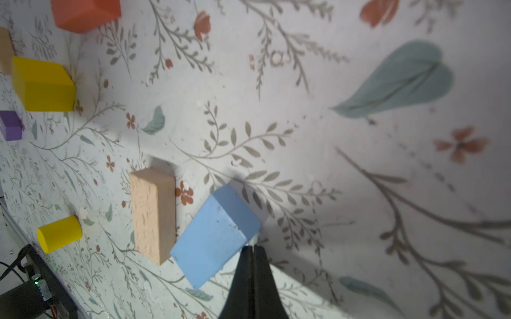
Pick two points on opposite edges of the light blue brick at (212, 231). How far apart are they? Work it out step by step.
Physical size ≈ 2.8 cm
Edges: (195, 214), (235, 254)
Size in the image = sqrt((235 - 195)^2 + (254 - 214)^2) = 57 px
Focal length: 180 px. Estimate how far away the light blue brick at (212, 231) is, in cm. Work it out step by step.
Depth = focal length * physical size / size in the image = 180 * 2.8 / 57 = 8.8 cm
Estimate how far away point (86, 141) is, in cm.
17.6
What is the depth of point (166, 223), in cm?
12.2
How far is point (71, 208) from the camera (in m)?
0.23
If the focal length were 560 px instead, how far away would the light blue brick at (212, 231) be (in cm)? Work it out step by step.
Depth = focal length * physical size / size in the image = 560 * 2.8 / 57 = 27.5 cm
